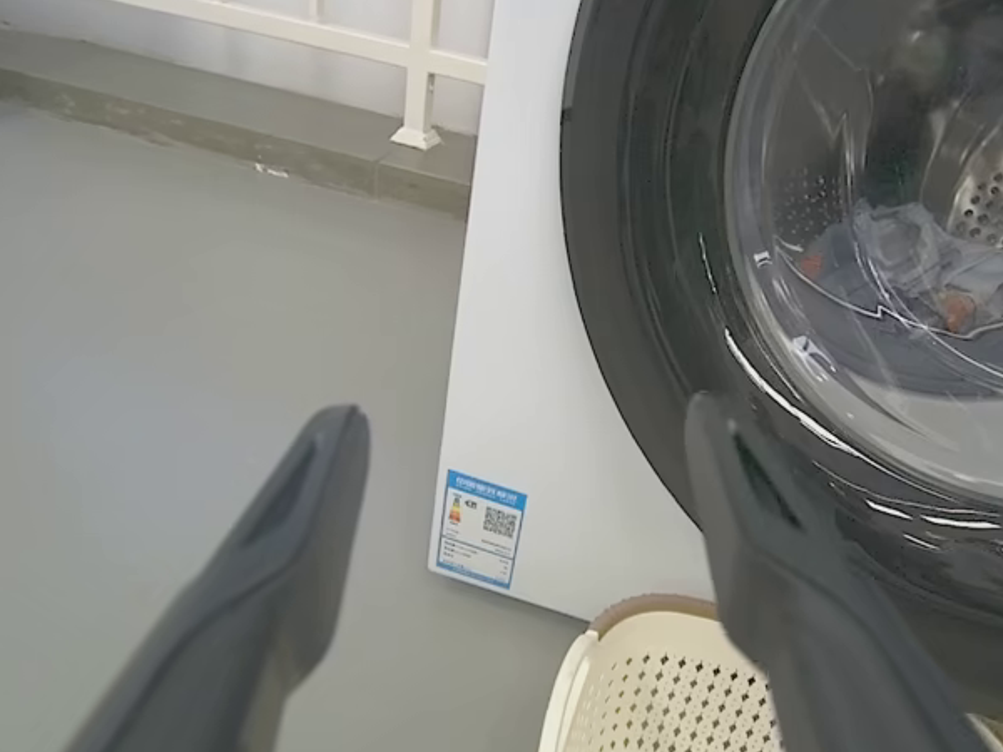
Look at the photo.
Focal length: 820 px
Which 3D move takes the blue sticker near <482, 510> to the white railing near <430, 62>, stated as camera left/right, up/down and forward/back distances? [centimetres] Positive means right and down and forward.
(-12.1, -47.3, 56.6)

Quick check: is the blue sticker too wide for fingers that open to 9.4 cm? (Y/N)
N.

